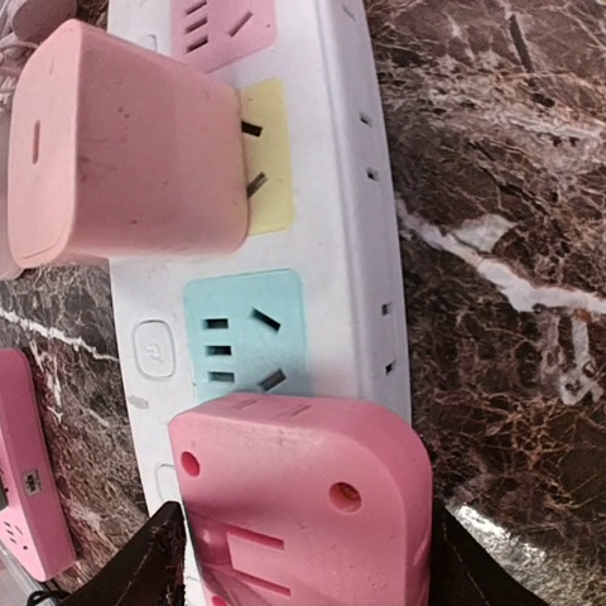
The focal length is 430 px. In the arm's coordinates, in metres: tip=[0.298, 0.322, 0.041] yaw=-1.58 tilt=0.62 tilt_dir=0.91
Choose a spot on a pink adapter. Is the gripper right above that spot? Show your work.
Pink adapter: at (306, 491)
Spot straight below the gripper: (300, 523)
Error right in the image: about 0.012 m
Error up in the image: about 0.022 m
Image right, in the arm's axes = (cos(yaw), sin(yaw)) = (cos(-1.58), sin(-1.58)) = (-0.009, -1.000)
Image up, in the arm's axes = (-sin(yaw), cos(yaw)) = (1.000, -0.009)
Move = error right * image right + error up * image up = 0.012 * (-0.009, -1.000) + 0.022 * (1.000, -0.009) = (0.022, -0.012) m
Target = tip + move = (0.298, 0.322) + (0.022, -0.012) = (0.320, 0.310) m
Length of the move = sqrt(0.022^2 + (-0.012)^2) = 0.025 m
Lined up (within 0.02 m)? 0.025 >= 0.02, so no
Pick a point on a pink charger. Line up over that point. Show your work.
Pink charger: at (126, 139)
Spot straight below the gripper: (300, 523)
Error right in the image: about -0.013 m
Error up in the image: about 0.082 m
Image right, in the arm's axes = (cos(yaw), sin(yaw)) = (cos(-1.58), sin(-1.58)) = (-0.009, -1.000)
Image up, in the arm's axes = (-sin(yaw), cos(yaw)) = (1.000, -0.009)
Move = error right * image right + error up * image up = -0.013 * (-0.009, -1.000) + 0.082 * (1.000, -0.009) = (0.082, 0.012) m
Target = tip + move = (0.298, 0.322) + (0.082, 0.012) = (0.380, 0.334) m
Length of the move = sqrt(0.082^2 + 0.012^2) = 0.083 m
Lined up before the move (within 0.02 m)? 0.083 >= 0.02, so no
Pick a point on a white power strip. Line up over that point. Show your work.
White power strip: at (340, 246)
Spot straight below the gripper: (300, 523)
Error right in the image: about 0.009 m
Error up in the image: about 0.064 m
Image right, in the arm's axes = (cos(yaw), sin(yaw)) = (cos(-1.58), sin(-1.58)) = (-0.009, -1.000)
Image up, in the arm's axes = (-sin(yaw), cos(yaw)) = (1.000, -0.009)
Move = error right * image right + error up * image up = 0.009 * (-0.009, -1.000) + 0.064 * (1.000, -0.009) = (0.064, -0.010) m
Target = tip + move = (0.298, 0.322) + (0.064, -0.010) = (0.362, 0.312) m
Length of the move = sqrt(0.064^2 + (-0.010)^2) = 0.065 m
Lined up before the move (within 0.02 m)? 0.065 >= 0.02, so no
